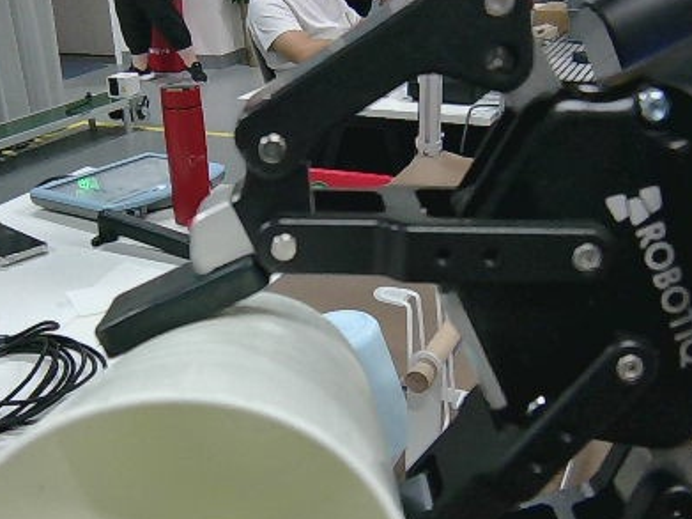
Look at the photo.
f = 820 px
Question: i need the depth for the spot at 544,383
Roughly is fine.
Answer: Approx. 7 inches.

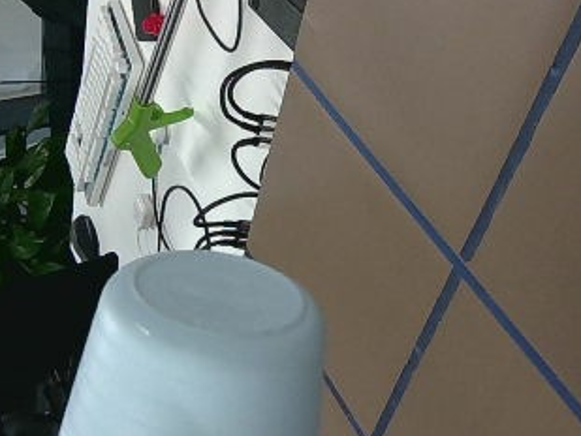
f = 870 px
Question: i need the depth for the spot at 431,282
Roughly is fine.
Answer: Approx. 25 inches.

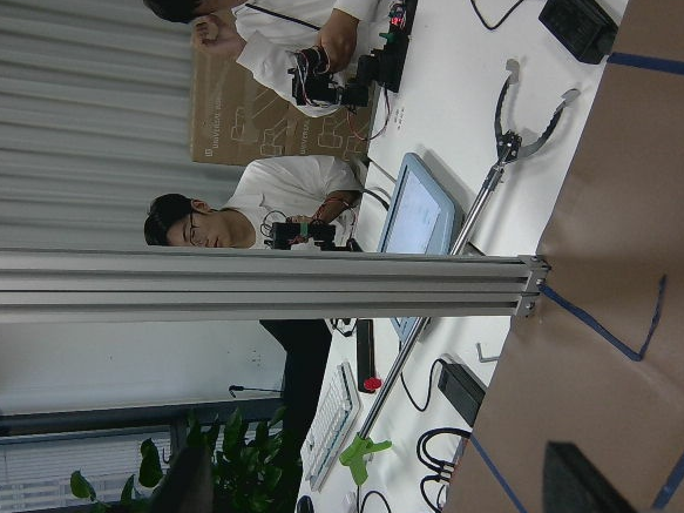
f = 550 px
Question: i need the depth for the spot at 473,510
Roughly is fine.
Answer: Approx. 28 inches.

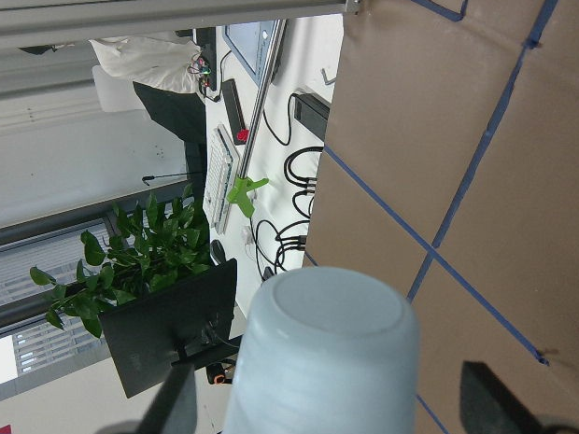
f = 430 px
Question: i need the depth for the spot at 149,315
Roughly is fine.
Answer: Approx. 38 inches.

